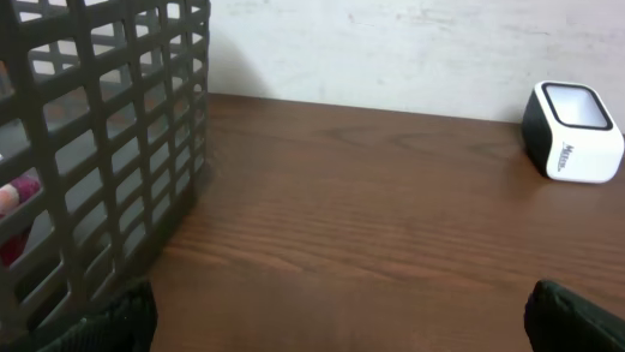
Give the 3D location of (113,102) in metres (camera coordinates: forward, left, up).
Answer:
(0.215, 0.107, 0.040)

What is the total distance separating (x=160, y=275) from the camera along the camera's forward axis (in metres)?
0.315

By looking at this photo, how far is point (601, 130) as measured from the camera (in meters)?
0.428

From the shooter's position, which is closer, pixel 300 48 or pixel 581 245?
pixel 581 245

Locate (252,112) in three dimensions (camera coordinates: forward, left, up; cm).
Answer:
(56.5, 8.5, 9.2)

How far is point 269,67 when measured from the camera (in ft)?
1.933

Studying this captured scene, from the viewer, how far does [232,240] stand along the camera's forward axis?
1.146 ft

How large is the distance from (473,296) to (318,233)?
0.141 m

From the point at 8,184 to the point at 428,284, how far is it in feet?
0.911

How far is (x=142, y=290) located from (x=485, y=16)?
1.814 ft

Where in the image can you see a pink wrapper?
(2, 201)

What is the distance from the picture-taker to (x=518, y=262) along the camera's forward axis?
33.6 centimetres

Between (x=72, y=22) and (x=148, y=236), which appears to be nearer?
(x=72, y=22)

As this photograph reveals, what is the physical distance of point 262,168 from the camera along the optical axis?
0.445m

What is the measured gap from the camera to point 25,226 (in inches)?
6.59

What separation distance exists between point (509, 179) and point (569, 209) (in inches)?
2.77

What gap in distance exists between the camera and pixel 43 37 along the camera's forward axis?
0.499 feet

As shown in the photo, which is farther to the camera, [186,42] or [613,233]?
[613,233]
